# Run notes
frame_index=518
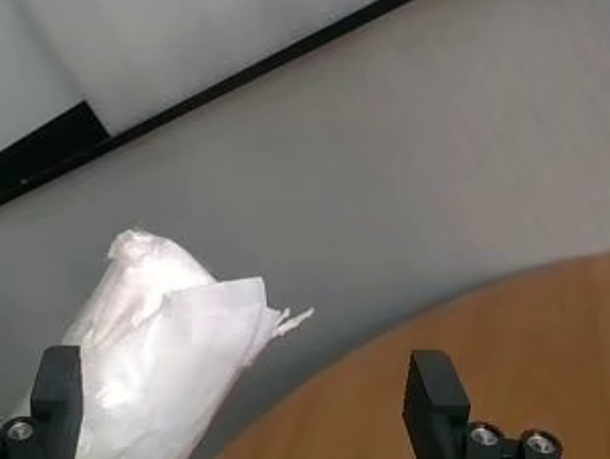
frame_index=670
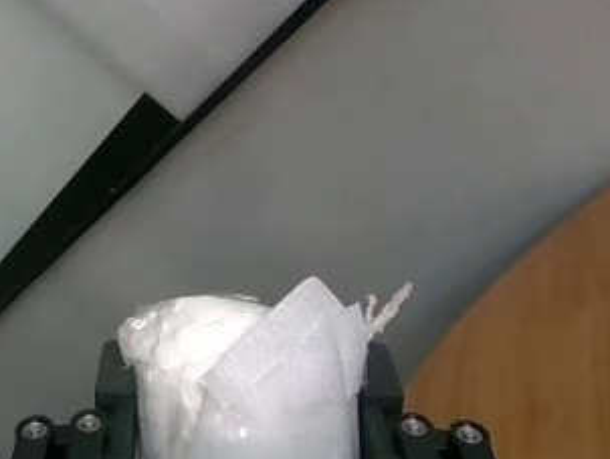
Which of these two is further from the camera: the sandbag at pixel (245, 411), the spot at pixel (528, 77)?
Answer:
The spot at pixel (528, 77).
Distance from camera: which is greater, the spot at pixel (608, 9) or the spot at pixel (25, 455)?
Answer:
The spot at pixel (608, 9).
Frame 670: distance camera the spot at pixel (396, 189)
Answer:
Around 724 millimetres.
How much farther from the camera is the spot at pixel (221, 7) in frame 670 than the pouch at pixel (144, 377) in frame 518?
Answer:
412 millimetres.
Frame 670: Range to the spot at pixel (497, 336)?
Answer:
Around 591 millimetres.
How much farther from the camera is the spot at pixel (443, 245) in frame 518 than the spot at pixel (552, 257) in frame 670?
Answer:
91 millimetres.
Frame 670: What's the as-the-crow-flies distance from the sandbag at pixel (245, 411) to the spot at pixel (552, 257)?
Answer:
Around 486 millimetres.
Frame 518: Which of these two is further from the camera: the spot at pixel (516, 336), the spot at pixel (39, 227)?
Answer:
The spot at pixel (39, 227).
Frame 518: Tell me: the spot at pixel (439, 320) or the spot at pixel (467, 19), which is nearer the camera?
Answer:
The spot at pixel (467, 19).
